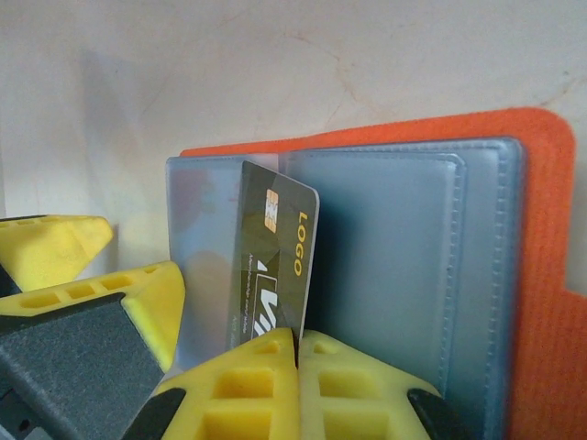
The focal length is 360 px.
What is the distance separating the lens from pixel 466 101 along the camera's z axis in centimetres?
8.0

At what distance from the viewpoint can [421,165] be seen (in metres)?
0.073

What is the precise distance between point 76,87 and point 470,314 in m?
0.301

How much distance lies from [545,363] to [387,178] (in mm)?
46

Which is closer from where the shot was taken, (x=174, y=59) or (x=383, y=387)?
(x=383, y=387)

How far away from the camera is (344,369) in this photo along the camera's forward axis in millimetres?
71

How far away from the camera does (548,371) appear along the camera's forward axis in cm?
6.4

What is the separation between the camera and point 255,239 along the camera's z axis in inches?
4.43

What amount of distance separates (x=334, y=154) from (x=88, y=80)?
9.10 inches

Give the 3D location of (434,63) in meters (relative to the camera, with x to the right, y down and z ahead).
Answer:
(0.034, -0.037, 0.085)

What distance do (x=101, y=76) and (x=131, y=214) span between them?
0.096 meters

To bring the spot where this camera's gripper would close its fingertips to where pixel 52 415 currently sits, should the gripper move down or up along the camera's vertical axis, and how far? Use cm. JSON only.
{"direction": "down", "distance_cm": 2.3}

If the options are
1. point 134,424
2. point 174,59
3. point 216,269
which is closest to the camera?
point 134,424

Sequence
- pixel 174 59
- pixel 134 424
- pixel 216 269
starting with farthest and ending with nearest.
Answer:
pixel 174 59 → pixel 216 269 → pixel 134 424

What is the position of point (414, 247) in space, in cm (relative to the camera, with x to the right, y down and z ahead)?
(2.6, 0.6, 7.6)

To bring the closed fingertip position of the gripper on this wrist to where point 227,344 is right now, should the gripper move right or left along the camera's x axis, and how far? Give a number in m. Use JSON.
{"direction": "left", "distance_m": 0.025}

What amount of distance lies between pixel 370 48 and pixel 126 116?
0.530ft

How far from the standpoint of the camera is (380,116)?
0.313 ft

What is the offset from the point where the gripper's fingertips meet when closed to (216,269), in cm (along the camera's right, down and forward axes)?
(-2.9, -1.5, 4.2)

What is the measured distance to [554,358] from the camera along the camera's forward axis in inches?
2.50

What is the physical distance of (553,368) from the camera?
0.064 metres

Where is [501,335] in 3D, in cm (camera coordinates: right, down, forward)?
(3.9, 2.1, 6.6)

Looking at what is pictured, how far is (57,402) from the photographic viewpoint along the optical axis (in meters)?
0.104

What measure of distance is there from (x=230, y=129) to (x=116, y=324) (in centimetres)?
8.0

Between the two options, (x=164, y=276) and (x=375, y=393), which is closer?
(x=375, y=393)

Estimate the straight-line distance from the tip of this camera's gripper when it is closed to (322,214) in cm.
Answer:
3.6
